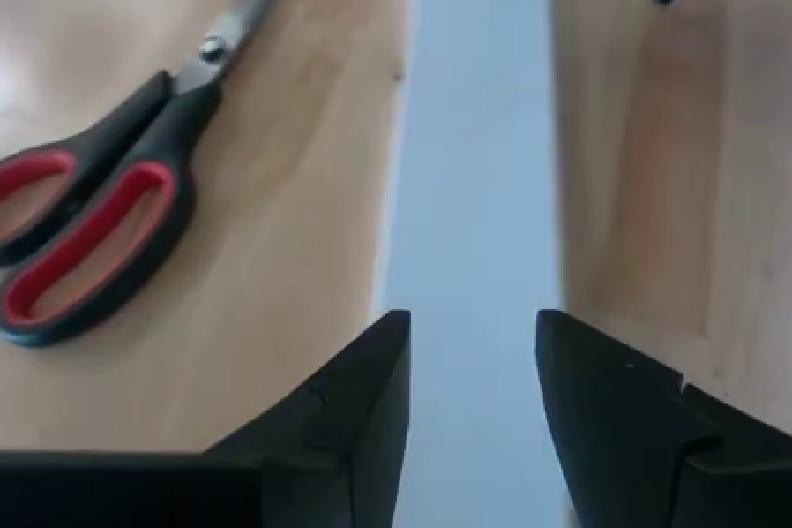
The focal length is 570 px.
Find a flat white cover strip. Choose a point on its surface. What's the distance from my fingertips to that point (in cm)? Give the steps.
Where the fingertips would meet: pixel (471, 337), depth ≈ 11.0 cm
Flat white cover strip: pixel (464, 181), depth ≈ 18.3 cm
Forward = object depth − fingertip depth = 18.3 − 11.0 = 7.3 cm
Right of the fingertips ≈ 0.5 cm
Down from the fingertips ≈ -3.7 cm
Total distance = √(forward² + right² + down²) = √(7.3² + 0.5² + (-3.7)²) = 8.2 cm
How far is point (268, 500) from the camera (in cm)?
3.5
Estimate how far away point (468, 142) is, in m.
0.191
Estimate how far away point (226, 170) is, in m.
0.194
